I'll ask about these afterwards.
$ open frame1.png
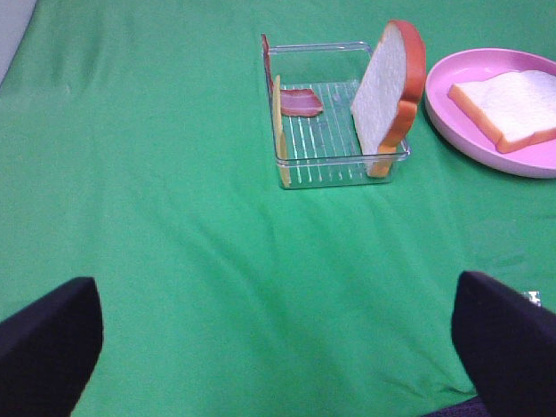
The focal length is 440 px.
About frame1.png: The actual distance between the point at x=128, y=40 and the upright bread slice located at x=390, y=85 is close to 0.39 m.
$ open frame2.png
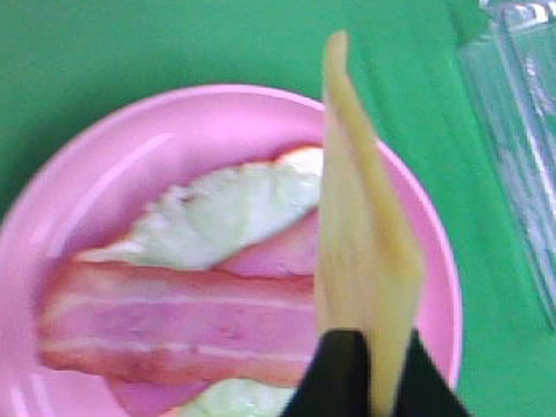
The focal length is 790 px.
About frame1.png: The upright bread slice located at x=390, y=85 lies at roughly 0.41 m from the camera.
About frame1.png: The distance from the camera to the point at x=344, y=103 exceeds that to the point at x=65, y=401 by 0.44 m.
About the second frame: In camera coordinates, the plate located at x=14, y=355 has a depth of 0.31 m.
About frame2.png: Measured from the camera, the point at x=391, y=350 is 0.10 m away.
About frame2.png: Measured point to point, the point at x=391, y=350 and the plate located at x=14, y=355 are 0.24 m apart.
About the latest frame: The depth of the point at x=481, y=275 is 0.42 m.
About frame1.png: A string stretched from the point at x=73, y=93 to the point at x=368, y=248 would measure 0.40 m.
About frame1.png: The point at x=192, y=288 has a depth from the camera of 0.39 m.
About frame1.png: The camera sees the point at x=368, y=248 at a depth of 0.42 m.
